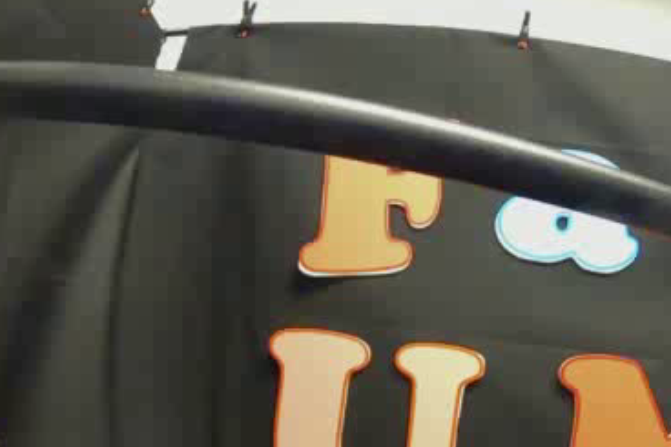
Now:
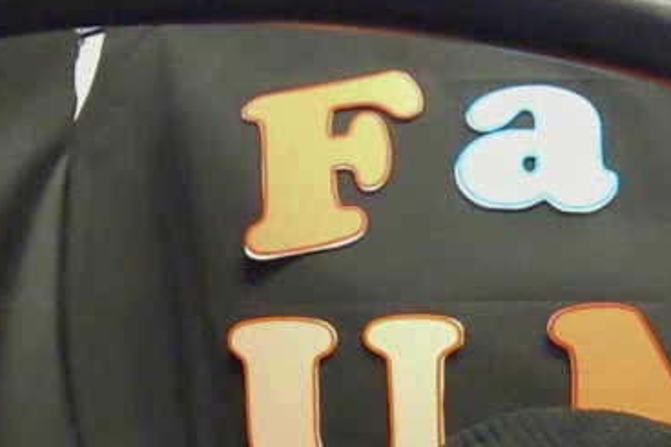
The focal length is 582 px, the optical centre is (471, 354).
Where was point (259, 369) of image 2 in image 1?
[295, 374]
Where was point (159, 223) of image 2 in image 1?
[219, 230]
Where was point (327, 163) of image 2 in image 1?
[382, 197]
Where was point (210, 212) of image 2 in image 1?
[268, 225]
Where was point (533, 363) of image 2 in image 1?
[542, 401]
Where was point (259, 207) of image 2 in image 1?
[316, 227]
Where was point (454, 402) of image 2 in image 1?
[468, 426]
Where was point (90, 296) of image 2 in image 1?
[145, 286]
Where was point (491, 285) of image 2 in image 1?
[513, 327]
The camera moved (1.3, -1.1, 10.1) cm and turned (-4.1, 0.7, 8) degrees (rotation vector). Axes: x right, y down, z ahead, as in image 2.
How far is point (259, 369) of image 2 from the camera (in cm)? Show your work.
In image 1: (295, 374)
Lens distortion: too large to triangulate
Depth: about 83.9 cm
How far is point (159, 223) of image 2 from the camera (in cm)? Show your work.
In image 1: (219, 230)
Lens distortion: too large to triangulate
Depth: about 87.5 cm
